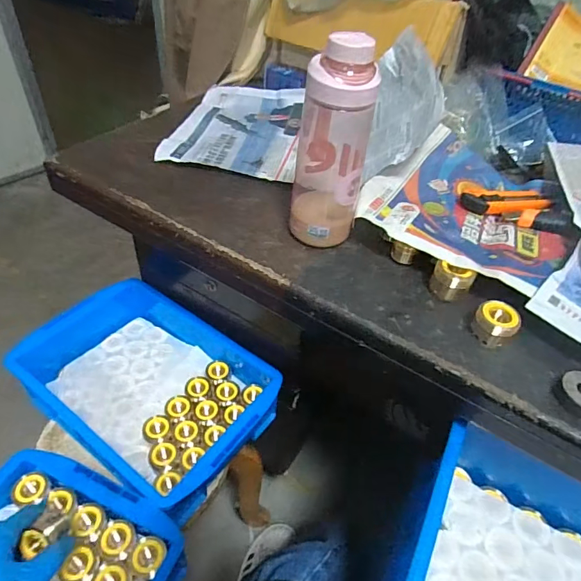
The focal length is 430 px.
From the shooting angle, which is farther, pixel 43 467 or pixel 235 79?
pixel 235 79

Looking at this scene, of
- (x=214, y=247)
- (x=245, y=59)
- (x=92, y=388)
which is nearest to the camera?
(x=214, y=247)

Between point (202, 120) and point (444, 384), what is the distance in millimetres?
557

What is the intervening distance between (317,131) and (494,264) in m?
0.24

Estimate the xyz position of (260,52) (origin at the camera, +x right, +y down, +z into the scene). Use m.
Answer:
(-0.059, -0.474, 0.863)

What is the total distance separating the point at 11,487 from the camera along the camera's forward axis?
1.686 feet

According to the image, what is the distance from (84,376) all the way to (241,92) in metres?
0.56

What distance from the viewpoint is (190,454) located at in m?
0.59

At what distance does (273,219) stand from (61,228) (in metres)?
1.46

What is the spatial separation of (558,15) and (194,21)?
0.61 meters

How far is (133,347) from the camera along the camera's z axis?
2.423 feet

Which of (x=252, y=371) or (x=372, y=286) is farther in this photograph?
(x=252, y=371)

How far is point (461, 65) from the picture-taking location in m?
0.72

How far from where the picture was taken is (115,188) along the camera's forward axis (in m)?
0.56

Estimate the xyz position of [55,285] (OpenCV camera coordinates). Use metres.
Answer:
(-0.782, -0.018, 1.442)

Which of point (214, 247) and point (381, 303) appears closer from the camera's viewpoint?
point (381, 303)

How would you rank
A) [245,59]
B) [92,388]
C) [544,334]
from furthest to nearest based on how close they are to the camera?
[245,59] → [92,388] → [544,334]

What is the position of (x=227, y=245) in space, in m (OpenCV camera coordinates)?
(-0.073, -0.052, 0.501)

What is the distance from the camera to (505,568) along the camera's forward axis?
0.44 meters

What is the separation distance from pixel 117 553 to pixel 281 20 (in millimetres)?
817

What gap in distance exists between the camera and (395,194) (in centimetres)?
55.0

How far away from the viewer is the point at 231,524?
0.96m

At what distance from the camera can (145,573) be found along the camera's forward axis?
47.4 centimetres
